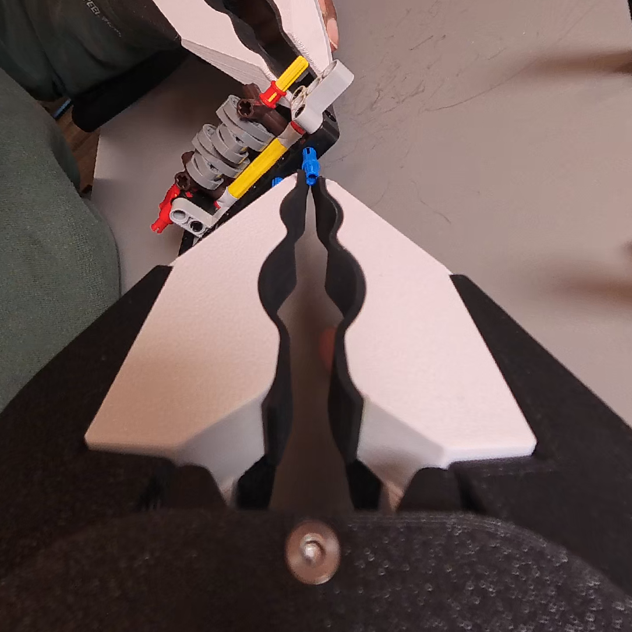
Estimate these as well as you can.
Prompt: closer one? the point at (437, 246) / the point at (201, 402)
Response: point at (201, 402)

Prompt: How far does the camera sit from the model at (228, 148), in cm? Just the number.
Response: 17.2

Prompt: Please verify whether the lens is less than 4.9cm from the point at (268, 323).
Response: Nope.

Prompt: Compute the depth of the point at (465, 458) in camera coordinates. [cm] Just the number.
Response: 6.8

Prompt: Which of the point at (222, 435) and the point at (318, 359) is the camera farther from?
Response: point at (318, 359)

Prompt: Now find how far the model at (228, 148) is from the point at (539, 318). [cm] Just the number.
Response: 12.2

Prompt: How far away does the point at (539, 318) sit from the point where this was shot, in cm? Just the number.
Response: 13.2

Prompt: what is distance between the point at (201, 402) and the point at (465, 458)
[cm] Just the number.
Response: 3.8

